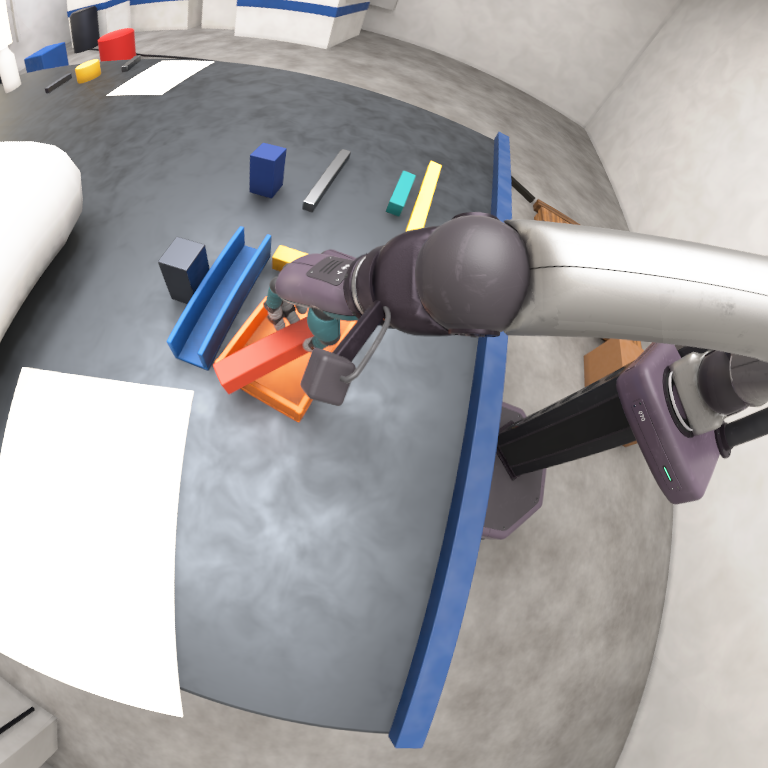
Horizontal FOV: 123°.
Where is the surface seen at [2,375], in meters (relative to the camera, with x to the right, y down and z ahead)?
(-0.605, -0.013, 0.331)

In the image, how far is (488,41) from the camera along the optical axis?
3.413 m

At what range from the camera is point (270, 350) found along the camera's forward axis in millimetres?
384

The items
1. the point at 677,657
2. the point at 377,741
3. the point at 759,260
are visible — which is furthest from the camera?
the point at 677,657

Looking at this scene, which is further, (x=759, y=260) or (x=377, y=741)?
(x=377, y=741)

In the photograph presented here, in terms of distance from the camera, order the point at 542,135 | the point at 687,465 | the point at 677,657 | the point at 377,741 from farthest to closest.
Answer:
1. the point at 542,135
2. the point at 677,657
3. the point at 377,741
4. the point at 687,465

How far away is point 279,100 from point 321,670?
1.228 meters

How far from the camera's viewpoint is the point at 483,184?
794 mm

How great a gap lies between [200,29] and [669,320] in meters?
6.106

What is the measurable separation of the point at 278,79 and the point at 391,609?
134.7 cm

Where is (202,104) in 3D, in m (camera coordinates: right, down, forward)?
(-0.490, -0.755, 0.665)

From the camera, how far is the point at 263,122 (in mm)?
679

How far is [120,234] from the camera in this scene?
18.68 inches

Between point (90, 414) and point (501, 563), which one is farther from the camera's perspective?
point (501, 563)

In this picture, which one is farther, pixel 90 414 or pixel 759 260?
pixel 90 414

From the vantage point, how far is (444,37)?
3.529 m

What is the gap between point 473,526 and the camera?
16.98 inches

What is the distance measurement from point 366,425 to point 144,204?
58.5 cm

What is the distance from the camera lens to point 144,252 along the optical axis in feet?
1.564

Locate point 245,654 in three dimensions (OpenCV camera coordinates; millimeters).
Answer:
(-169, 331, 325)

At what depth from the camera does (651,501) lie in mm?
1683

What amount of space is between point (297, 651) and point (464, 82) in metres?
5.289

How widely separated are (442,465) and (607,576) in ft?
5.551
